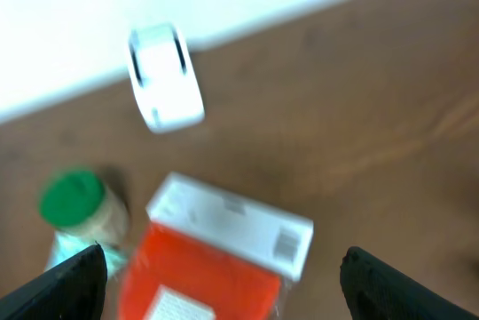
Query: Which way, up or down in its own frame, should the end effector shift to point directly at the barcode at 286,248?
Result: down
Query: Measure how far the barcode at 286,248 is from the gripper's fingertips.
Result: 0.259 metres
